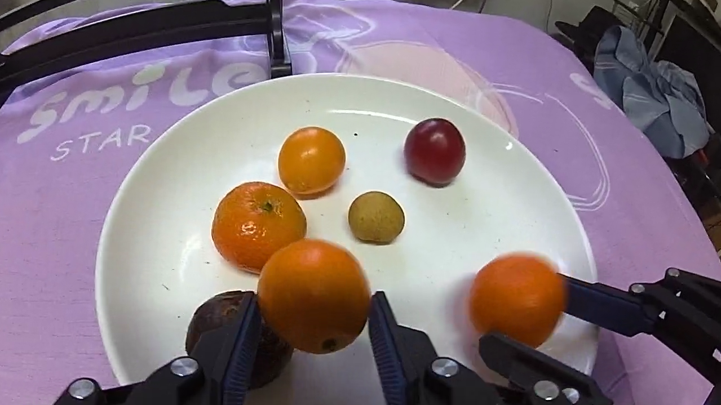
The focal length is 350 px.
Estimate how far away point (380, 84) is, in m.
0.23
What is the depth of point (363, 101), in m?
0.23
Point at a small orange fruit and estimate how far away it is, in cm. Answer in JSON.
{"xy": [311, 160], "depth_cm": 17.7}
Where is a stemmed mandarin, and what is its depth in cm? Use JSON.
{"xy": [259, 225], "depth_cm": 14.7}
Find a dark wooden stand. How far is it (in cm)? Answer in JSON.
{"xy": [111, 32], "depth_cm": 25.5}
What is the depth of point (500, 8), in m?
0.83
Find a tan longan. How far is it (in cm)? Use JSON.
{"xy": [376, 217], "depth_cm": 16.7}
